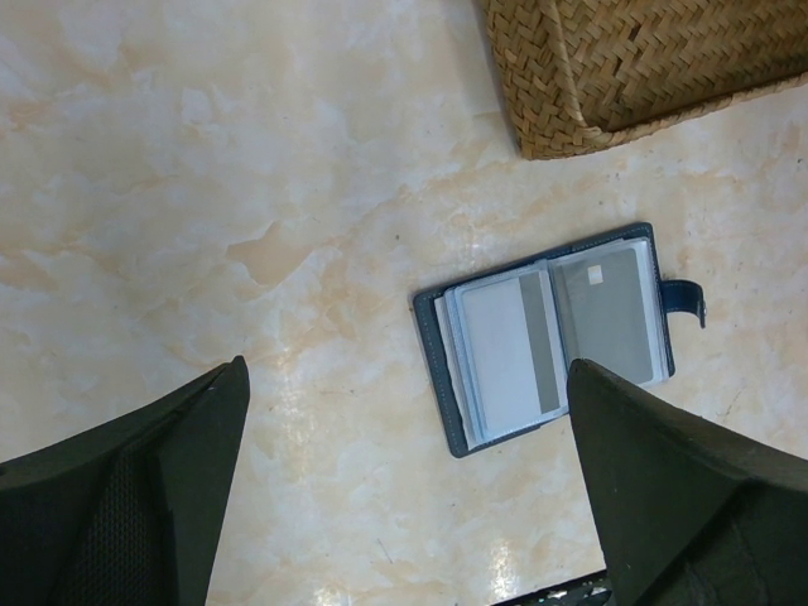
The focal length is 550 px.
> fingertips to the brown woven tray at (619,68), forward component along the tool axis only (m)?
The brown woven tray at (619,68): 0.227 meters.
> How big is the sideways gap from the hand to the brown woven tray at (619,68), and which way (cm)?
12.3 centimeters right or so.
